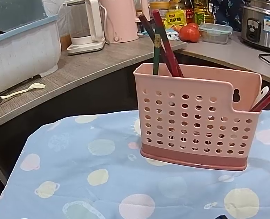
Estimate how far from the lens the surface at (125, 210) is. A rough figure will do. ~11 in
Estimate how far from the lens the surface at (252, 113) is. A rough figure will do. ~11 in
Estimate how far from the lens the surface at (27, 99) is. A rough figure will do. ~20 in
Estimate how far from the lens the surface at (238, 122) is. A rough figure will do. ~11 in
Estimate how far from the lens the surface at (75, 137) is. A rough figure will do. ~16 in
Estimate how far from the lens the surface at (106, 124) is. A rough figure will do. ~17 in
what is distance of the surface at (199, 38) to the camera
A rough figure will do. ~36 in
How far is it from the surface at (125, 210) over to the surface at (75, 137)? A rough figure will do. ~8 in
